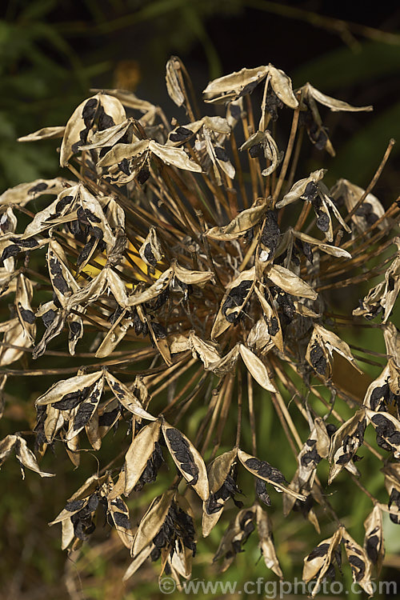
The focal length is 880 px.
- What is the maximum extent of the dried seed pod at pixel (219, 489)?
- roughly 30 millimeters
- Could you estimate how far the dried seed pod at pixel (219, 489) is from the camera?
- roughly 282 millimeters
